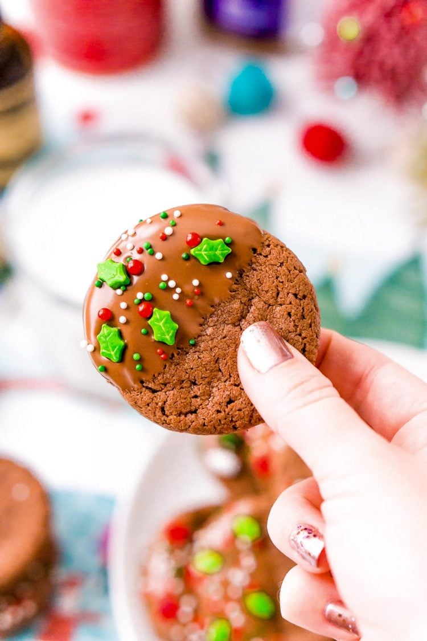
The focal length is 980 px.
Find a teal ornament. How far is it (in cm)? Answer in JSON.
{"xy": [250, 91], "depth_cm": 45.6}
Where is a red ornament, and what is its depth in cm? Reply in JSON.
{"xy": [323, 143], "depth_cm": 43.3}
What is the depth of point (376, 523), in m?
0.233
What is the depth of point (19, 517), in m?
0.333
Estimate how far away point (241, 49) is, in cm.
49.6
